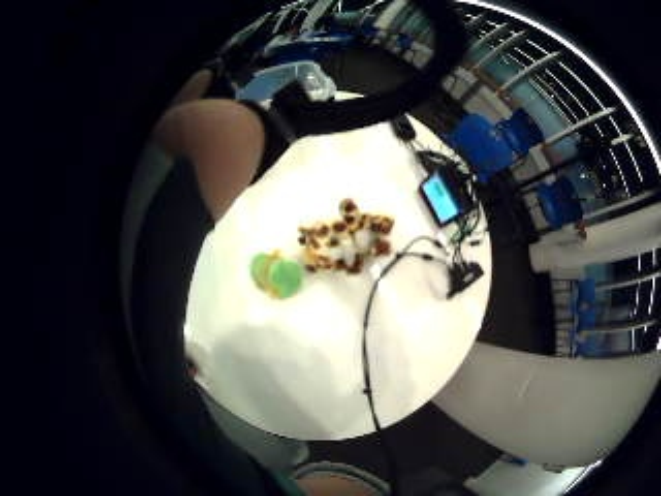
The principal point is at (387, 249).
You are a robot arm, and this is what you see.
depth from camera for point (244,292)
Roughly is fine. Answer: 10 in
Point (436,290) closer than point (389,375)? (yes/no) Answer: no
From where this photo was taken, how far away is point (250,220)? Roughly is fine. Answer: 10 in
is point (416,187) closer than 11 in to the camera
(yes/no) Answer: no
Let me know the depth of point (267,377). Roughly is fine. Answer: 8 in
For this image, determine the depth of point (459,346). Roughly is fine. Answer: 14 in
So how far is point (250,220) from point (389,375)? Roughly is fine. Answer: 17 in
